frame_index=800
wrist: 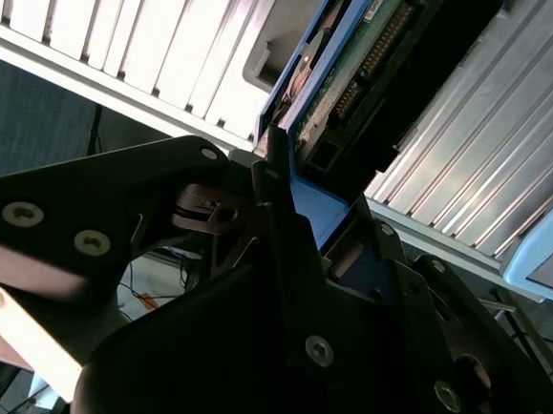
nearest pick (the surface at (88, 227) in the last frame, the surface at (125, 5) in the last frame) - The surface at (88, 227) in the last frame
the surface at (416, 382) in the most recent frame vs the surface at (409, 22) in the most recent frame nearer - The surface at (416, 382) in the most recent frame
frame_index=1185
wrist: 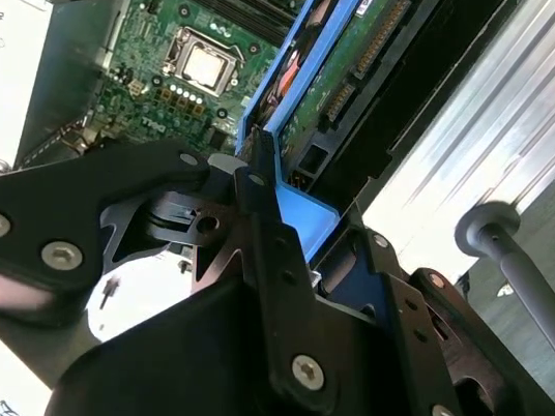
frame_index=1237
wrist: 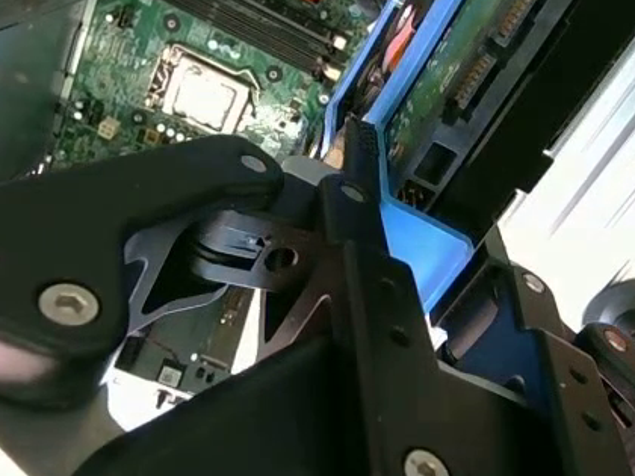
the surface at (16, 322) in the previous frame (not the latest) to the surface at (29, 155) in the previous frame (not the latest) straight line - 12.6 in
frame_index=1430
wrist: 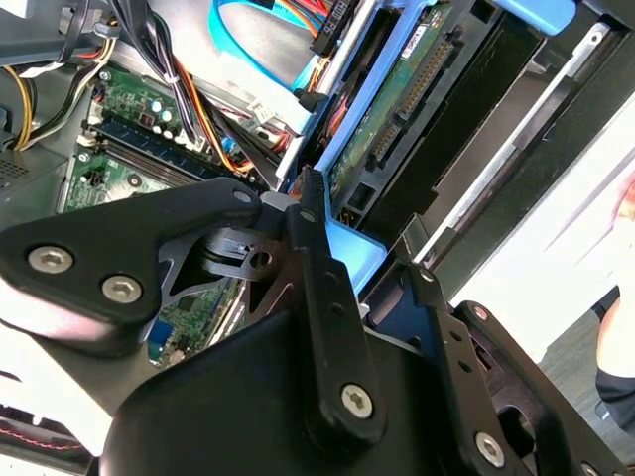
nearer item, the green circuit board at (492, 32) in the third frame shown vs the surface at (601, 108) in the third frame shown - The green circuit board at (492, 32) in the third frame shown
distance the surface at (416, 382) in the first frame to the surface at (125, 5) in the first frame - 16.6 in
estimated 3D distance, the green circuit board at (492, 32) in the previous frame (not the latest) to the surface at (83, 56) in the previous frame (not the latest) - 14.8 in
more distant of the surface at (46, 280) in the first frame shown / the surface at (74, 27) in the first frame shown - The surface at (74, 27) in the first frame shown
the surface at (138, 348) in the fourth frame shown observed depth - 2.7 in
